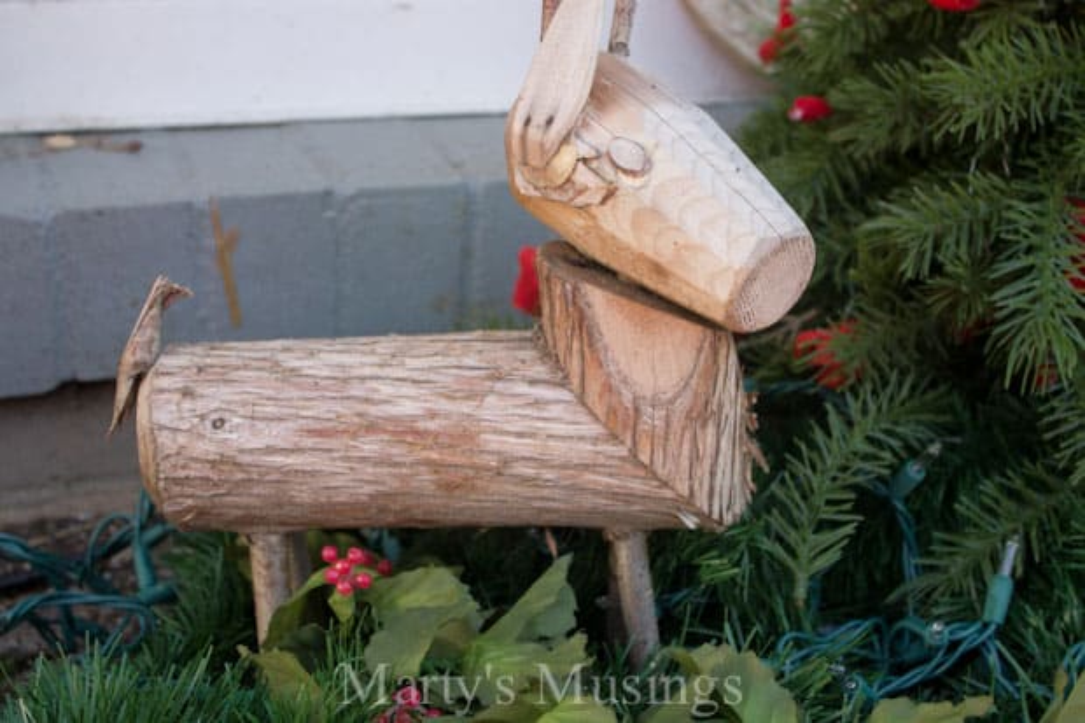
I'm about to grab the green leaf near x=529, y=639. How wide is it?
Answer:
4.3cm
I'd like to know the distance between the green pine branch near x=839, y=477 and the green leaf near x=529, y=639.
Answer:
24.8cm
Need the farther of the green pine branch near x=839, y=477 and the green leaf near x=529, y=639 from the camera.
Answer:
the green pine branch
